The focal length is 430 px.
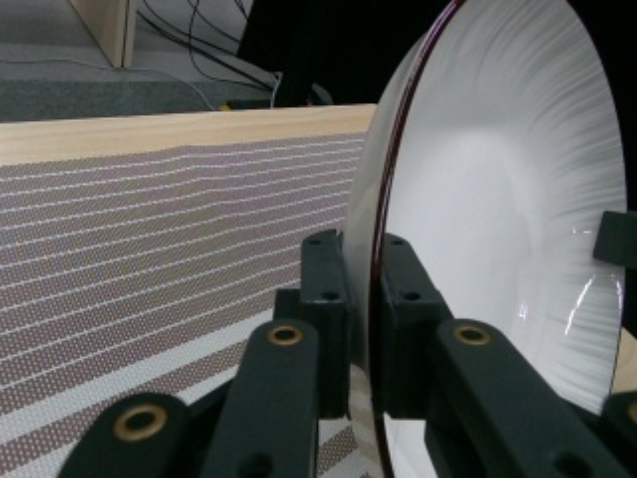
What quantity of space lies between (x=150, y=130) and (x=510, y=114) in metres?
0.27

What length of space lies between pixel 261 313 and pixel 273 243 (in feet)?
0.20

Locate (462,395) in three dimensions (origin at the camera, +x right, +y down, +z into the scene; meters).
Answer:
(0.020, 0.022, 0.060)

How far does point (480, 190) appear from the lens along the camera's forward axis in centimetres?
18.4

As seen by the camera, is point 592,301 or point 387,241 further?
point 592,301

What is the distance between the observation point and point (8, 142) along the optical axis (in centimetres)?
28.0

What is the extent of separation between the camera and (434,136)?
16.8 centimetres

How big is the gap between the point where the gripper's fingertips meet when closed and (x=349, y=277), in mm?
20

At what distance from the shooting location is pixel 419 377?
3.08 inches

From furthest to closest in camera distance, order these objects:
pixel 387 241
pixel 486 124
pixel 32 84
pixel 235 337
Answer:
pixel 32 84 > pixel 235 337 > pixel 486 124 > pixel 387 241

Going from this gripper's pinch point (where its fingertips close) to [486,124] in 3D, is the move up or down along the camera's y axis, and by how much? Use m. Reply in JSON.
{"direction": "up", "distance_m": 0.055}

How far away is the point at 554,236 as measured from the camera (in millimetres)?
200

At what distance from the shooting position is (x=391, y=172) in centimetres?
8.6

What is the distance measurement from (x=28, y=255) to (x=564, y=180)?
0.27 meters

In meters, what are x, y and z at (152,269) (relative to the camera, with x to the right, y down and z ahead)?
(-0.098, 0.018, 0.254)

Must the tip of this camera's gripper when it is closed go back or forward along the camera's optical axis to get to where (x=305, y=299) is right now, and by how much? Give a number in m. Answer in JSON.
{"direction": "back", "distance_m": 0.034}

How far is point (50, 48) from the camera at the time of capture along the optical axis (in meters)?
1.52

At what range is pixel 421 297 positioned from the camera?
0.08m

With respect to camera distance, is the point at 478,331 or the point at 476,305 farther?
the point at 476,305

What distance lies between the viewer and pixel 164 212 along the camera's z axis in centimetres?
28.9

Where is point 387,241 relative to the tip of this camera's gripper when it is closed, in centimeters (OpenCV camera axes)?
(0.7, -0.7, -0.5)

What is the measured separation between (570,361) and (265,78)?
1.89 meters

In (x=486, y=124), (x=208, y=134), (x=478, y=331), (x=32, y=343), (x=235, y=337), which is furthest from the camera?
(x=208, y=134)

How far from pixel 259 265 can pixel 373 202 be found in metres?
0.21

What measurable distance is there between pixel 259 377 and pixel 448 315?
0.04 m

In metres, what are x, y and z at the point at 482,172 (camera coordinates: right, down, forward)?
(0.070, -0.029, 0.184)
